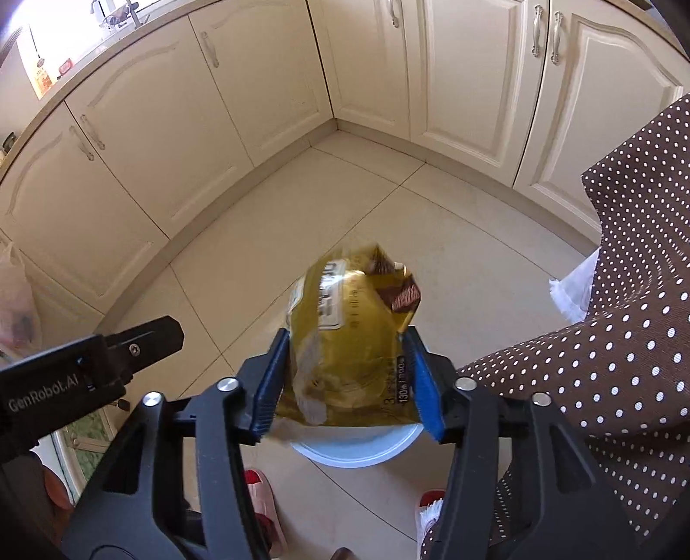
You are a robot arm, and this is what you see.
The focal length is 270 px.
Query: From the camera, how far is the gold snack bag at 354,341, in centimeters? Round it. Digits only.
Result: 10
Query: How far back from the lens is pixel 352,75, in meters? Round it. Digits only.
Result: 0.79
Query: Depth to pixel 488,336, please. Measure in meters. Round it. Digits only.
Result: 0.60
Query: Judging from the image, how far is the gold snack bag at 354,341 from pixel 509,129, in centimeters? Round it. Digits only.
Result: 77
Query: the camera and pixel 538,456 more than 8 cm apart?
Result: No.
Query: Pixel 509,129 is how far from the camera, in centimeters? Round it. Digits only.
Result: 55
